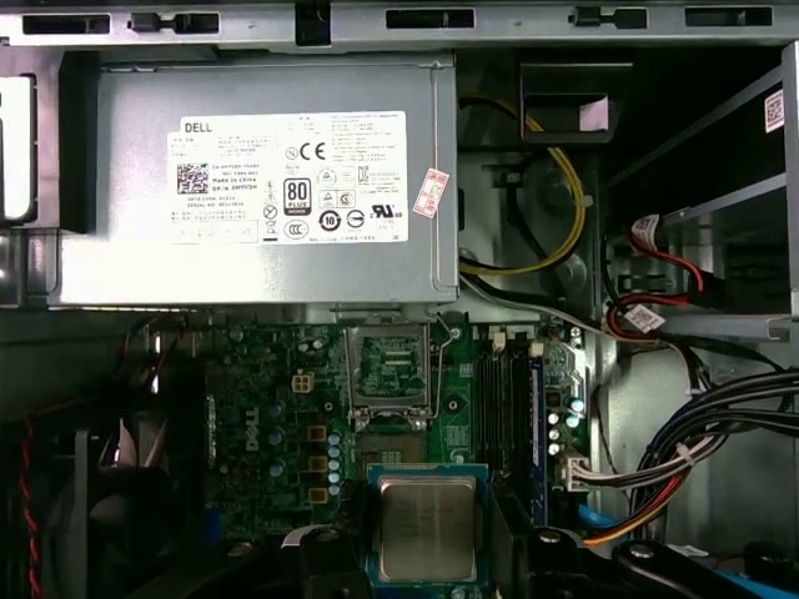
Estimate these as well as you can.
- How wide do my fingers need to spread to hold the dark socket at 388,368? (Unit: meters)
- approximately 0.046 m
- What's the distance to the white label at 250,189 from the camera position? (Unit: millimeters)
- approximately 159 mm
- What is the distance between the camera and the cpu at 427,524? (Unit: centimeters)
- approximately 14.9 cm
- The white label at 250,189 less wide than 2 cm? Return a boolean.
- false
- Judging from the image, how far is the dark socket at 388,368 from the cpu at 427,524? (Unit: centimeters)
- approximately 15.1 cm
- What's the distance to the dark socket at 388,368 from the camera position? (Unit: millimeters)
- approximately 297 mm
